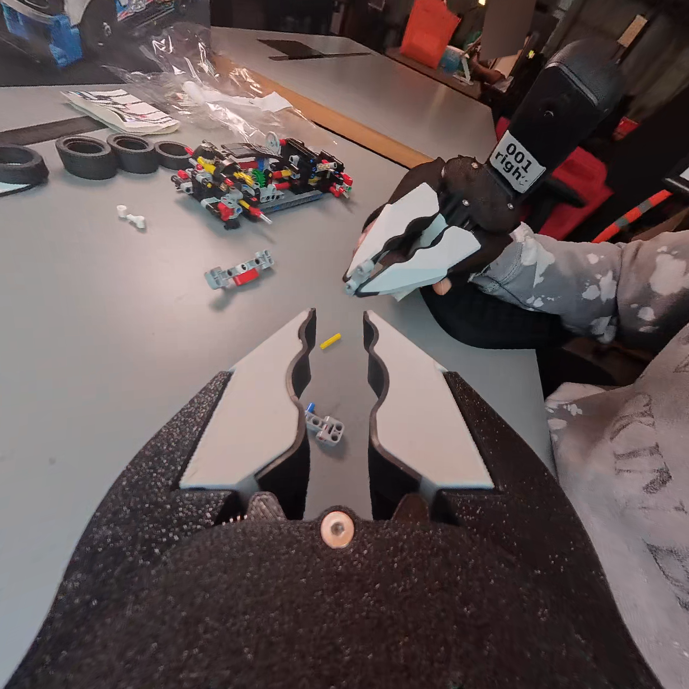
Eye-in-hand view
| camera depth of the point at (478,247) (millimeters) | 212 |
| distance camera to the point at (663,475) (millimeters) | 180 |
| range delta the point at (641,176) minus the point at (143,463) (millimeters) | 725 |
| measured depth of the point at (95,77) (millimeters) | 405 |
| depth separation the point at (414,131) to the point at (636,32) (millimeters) | 3061 |
| the point at (95,77) distance from the point at (663,475) (millimeters) | 747 |
